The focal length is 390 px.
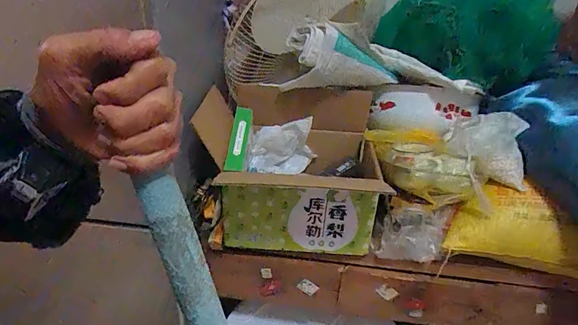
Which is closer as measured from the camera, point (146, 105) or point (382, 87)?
point (146, 105)

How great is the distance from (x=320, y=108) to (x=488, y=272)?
0.50 metres

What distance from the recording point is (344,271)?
2.821ft

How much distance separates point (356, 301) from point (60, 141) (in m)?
0.78

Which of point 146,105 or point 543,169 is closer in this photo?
point 146,105

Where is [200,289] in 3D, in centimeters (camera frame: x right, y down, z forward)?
(-7.0, 10.0, 30.7)

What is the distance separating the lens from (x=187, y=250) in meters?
0.30

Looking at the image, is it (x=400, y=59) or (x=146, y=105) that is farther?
(x=400, y=59)

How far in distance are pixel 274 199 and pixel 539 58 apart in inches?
23.42

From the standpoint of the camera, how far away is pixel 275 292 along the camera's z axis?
35.67 inches

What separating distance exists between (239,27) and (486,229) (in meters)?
0.65

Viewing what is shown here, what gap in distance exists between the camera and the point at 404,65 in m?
0.85

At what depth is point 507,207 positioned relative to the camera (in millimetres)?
780

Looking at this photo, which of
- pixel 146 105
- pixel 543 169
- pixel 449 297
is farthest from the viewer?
pixel 449 297

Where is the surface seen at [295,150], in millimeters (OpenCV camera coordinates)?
(14, -29, 907)

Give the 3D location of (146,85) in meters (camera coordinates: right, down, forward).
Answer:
(-0.089, -0.048, 0.243)

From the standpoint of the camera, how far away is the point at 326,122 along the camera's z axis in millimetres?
882

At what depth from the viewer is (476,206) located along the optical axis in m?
0.78

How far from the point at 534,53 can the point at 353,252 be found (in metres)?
0.53

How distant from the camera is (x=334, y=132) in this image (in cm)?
90.3

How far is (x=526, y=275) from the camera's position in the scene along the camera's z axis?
0.83 meters

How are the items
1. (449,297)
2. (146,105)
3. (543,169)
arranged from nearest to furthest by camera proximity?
1. (146,105)
2. (543,169)
3. (449,297)

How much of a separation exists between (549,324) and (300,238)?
584 millimetres
